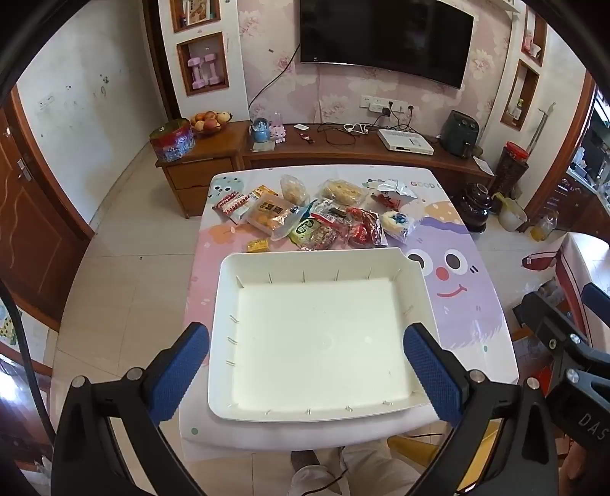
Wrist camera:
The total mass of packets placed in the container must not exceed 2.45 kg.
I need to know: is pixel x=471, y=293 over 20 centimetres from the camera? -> Yes.
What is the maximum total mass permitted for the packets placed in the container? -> The maximum total mass permitted is 2.45 kg.
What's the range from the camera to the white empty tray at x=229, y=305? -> ~35.5 centimetres.
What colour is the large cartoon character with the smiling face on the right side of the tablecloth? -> Light purple
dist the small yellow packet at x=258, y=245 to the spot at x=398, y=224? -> ~28.7 centimetres.
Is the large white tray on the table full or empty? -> Empty
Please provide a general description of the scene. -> A table with a cartoon-patterned cloth stands in a living room, holding a large white tray with a group of packaged items behind it. Two black gripper arms with blue pads extend in from the lower edges of the view. In the background, a television is mounted on a pink floral wall above a long wooden cabinet.
